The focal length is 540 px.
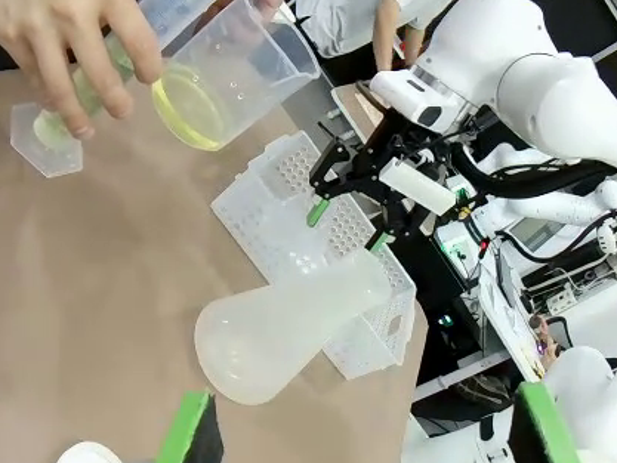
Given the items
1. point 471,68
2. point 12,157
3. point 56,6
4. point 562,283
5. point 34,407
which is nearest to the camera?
point 56,6

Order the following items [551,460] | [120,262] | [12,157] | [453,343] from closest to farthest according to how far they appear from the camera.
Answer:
1. [551,460]
2. [12,157]
3. [120,262]
4. [453,343]

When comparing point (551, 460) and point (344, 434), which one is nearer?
point (551, 460)

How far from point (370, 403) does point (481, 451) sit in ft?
0.916

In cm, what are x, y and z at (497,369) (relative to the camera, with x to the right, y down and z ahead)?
(86.5, 63.5, 230.6)

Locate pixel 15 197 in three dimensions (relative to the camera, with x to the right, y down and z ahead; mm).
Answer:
(-224, -27, 368)

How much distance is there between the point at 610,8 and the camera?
347.4cm

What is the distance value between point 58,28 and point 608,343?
4.246 m

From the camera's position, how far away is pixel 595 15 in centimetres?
359.1

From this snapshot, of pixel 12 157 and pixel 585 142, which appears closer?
pixel 12 157

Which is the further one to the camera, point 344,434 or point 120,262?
point 344,434

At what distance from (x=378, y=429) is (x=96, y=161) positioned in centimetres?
44.2

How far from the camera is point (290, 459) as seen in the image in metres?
0.466

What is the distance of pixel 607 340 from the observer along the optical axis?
3636mm

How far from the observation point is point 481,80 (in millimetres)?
499

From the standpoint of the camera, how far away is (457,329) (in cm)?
280.2

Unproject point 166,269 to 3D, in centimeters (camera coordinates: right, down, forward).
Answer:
(-12.9, 3.4, 47.5)

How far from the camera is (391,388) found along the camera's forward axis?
70.9 cm

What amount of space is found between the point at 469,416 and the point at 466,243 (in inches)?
37.00

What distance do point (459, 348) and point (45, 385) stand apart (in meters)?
2.641

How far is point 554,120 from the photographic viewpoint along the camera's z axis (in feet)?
1.437

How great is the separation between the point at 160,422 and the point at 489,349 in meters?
2.054

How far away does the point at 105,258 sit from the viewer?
1.373ft
